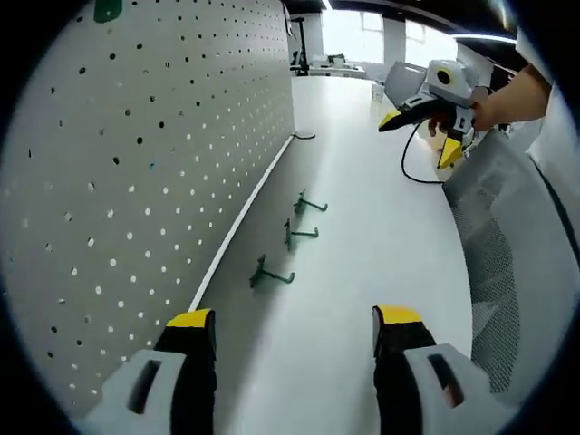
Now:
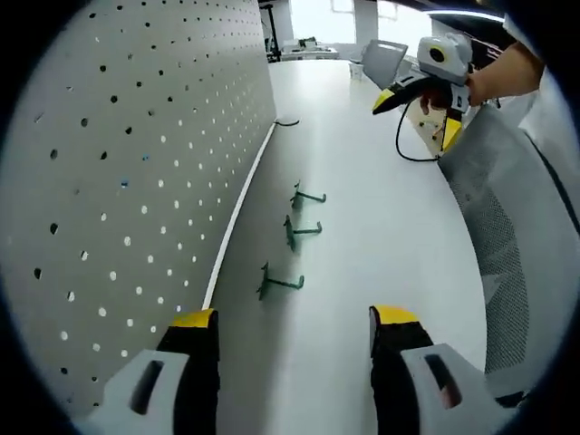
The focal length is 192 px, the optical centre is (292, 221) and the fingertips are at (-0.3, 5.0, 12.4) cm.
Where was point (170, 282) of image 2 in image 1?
[163, 277]
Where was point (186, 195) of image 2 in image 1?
[188, 202]
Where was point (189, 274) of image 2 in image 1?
[182, 273]
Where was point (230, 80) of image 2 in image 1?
[252, 91]
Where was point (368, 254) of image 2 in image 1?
[360, 260]
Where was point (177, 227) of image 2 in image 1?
[176, 230]
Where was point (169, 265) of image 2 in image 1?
[164, 263]
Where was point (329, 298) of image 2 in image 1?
[317, 295]
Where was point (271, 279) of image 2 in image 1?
[265, 271]
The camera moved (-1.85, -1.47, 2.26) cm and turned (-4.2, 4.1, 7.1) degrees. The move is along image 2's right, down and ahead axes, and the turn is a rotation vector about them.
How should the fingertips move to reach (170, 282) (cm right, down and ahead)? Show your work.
In image 1: (163, 277)
Lens distortion: too large to triangulate
Depth ≈ 13.4 cm
Right of the camera ≈ -10.4 cm
Down from the camera ≈ 5.2 cm
Offset = (right, down, depth) - fingertips = (-10.4, 5.2, 13.4) - (-0.3, 5.0, 12.4) = (-10.1, 0.2, 1.0) cm
Would the fingertips close on that exact spot? no
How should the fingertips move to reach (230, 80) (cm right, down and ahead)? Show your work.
In image 1: (252, 91)
Lens distortion: too large to triangulate
Depth ≈ 19.3 cm
Right of the camera ≈ -8.2 cm
Down from the camera ≈ -18.6 cm
Offset = (right, down, depth) - fingertips = (-8.2, -18.6, 19.3) - (-0.3, 5.0, 12.4) = (-7.9, -23.6, 6.9) cm
Would the fingertips close on that exact spot? no
